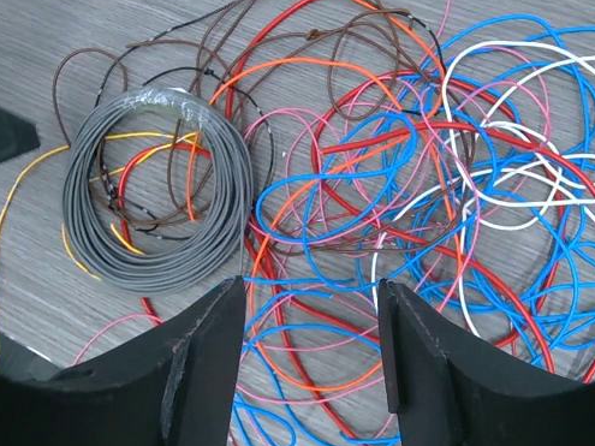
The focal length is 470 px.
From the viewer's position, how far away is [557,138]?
0.814 ft

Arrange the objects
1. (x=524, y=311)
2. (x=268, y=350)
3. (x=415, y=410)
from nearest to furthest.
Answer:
(x=415, y=410)
(x=524, y=311)
(x=268, y=350)

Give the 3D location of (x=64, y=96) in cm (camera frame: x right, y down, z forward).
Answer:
(-14.9, -8.1, 31.0)

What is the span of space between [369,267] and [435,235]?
4.0 centimetres

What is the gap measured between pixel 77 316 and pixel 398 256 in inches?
7.66

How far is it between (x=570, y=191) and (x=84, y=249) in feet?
0.896

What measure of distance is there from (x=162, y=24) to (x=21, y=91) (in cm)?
10.4

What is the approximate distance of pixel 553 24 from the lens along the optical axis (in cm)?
25.7

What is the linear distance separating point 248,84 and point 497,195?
0.515 feet

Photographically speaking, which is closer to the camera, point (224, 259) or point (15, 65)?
point (224, 259)

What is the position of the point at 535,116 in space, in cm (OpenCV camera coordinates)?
(13.0, -5.9, 25.2)

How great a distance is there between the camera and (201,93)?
0.956 feet

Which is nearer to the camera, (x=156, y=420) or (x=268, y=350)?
(x=156, y=420)

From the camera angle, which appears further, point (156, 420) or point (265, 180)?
point (265, 180)

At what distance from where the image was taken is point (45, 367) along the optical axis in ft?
0.958

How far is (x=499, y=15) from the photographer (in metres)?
0.264

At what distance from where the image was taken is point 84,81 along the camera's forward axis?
30.9cm

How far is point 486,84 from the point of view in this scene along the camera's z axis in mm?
259

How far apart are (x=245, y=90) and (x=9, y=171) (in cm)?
16.3

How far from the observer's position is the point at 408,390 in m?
0.108

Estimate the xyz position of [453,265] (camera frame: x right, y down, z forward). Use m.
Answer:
(0.083, 0.022, 0.245)

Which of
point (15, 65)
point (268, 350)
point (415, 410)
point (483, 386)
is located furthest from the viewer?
point (15, 65)

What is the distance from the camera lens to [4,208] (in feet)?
1.003
